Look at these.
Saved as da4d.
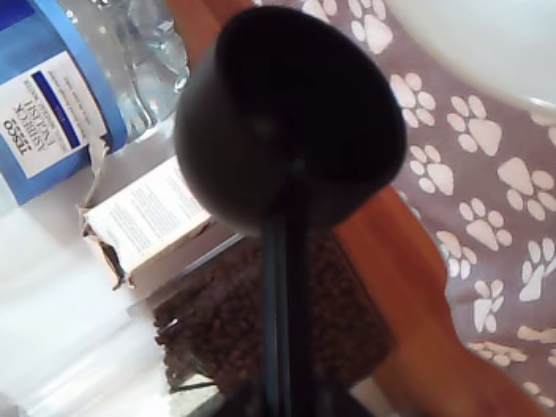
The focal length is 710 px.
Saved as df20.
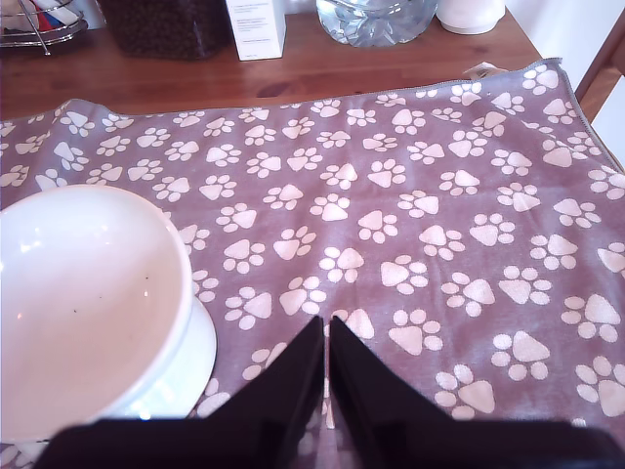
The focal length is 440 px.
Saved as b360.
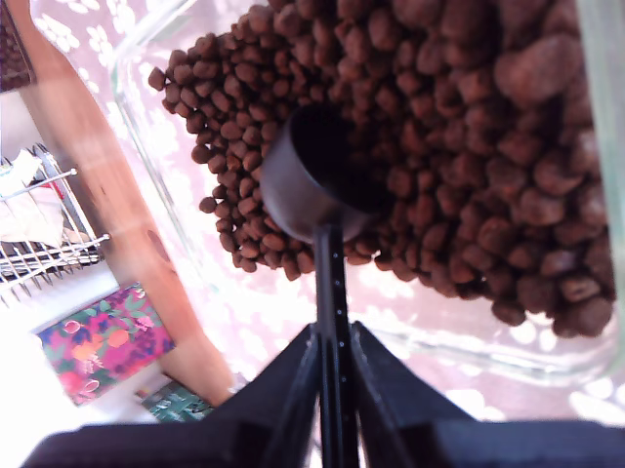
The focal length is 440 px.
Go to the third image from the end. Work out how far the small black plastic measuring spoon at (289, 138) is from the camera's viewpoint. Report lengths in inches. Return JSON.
{"result_in": 6.4}
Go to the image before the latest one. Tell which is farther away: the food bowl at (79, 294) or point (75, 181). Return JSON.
{"result": "point (75, 181)"}
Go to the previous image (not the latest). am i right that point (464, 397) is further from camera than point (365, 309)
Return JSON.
{"result": false}
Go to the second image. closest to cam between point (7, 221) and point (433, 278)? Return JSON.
{"result": "point (7, 221)"}
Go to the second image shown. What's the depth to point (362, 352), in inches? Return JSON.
{"result_in": 4.1}
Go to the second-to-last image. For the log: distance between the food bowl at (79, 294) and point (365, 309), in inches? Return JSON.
{"result_in": 6.6}
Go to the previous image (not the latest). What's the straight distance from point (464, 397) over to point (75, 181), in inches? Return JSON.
{"result_in": 14.4}
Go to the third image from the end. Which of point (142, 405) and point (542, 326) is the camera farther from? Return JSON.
{"result": "point (142, 405)"}
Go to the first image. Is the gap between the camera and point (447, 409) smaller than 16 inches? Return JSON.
{"result": false}
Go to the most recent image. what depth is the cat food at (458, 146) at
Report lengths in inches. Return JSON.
{"result_in": 4.7}
